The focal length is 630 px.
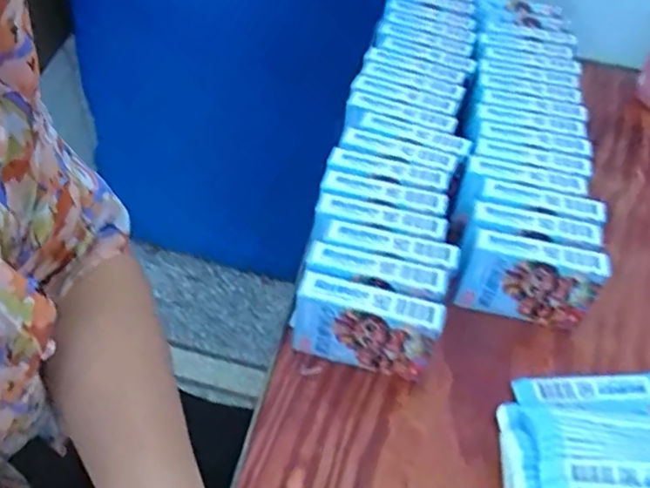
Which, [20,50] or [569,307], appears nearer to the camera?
[20,50]

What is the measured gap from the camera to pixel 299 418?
0.41m

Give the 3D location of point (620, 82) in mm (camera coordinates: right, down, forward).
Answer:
(338, -185, 718)

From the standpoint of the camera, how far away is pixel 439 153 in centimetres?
49.1

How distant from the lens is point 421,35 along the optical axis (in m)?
0.61

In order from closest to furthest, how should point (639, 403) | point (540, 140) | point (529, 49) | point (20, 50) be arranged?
point (20, 50), point (639, 403), point (540, 140), point (529, 49)

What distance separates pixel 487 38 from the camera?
0.61m

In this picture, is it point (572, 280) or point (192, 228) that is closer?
point (572, 280)

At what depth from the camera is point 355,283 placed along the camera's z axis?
1.311ft

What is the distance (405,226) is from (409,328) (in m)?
0.08

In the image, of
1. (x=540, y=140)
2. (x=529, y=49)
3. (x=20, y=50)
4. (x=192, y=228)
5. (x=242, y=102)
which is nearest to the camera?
(x=20, y=50)

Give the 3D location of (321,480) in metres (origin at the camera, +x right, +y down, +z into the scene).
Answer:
(-0.002, 0.143, 0.380)

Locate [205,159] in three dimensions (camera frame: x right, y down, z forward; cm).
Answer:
(-22.5, -15.8, 117.9)

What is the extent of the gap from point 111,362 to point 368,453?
0.17 metres

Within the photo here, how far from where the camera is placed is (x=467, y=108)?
540 mm

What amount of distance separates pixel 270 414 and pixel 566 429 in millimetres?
186

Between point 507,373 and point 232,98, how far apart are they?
78.6 centimetres

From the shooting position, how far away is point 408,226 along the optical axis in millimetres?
436

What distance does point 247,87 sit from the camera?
1.06 metres

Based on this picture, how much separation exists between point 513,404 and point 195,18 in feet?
2.69

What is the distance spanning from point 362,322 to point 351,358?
44 mm

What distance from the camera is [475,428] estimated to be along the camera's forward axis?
40.9 cm

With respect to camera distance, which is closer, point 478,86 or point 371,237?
point 371,237
